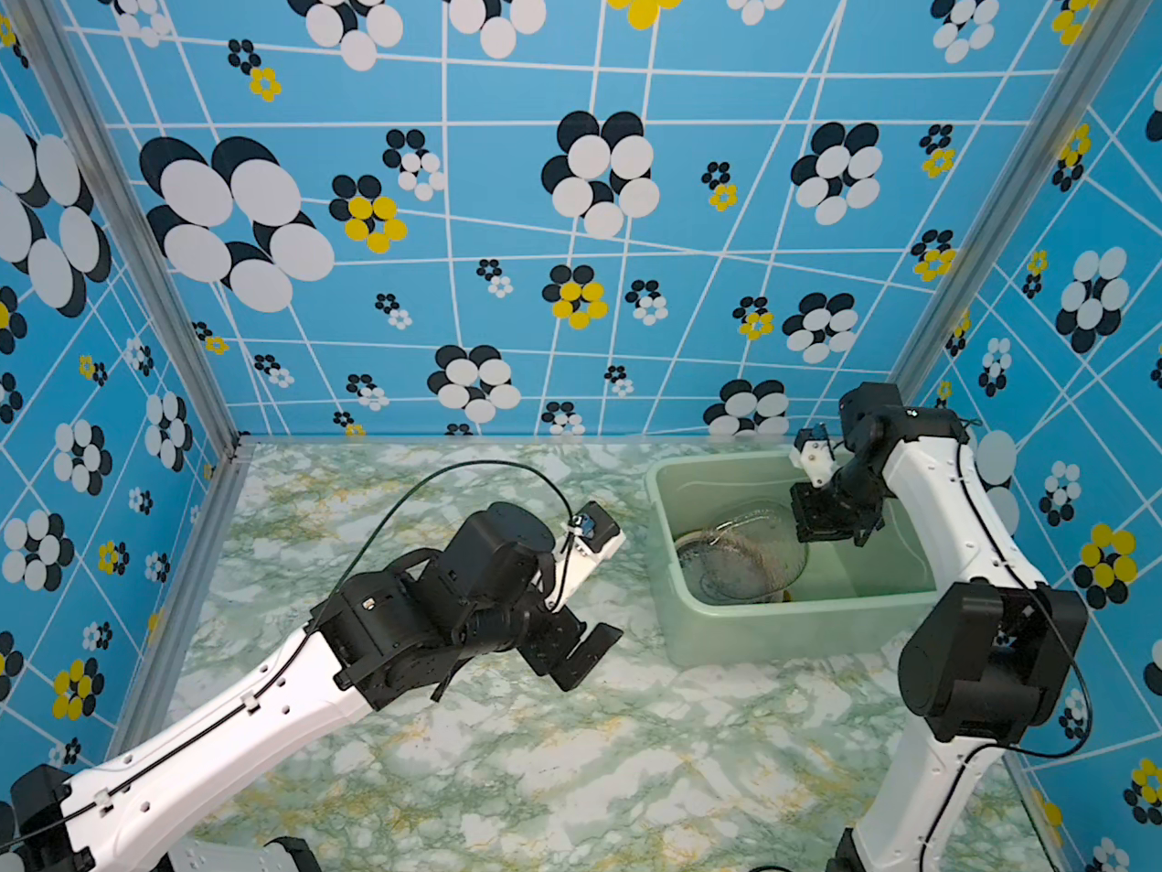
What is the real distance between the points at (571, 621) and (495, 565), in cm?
12.3
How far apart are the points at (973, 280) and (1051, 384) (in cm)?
21.0
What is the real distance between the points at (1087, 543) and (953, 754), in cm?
43.8
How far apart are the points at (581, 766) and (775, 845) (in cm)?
24.4
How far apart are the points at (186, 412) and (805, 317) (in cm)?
103.4
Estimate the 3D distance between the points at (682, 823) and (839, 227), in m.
0.84
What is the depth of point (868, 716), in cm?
90.2
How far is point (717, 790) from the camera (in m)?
0.84
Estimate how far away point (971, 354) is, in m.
1.01
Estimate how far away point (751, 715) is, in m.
0.90
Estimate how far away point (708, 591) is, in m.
0.98
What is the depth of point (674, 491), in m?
0.97
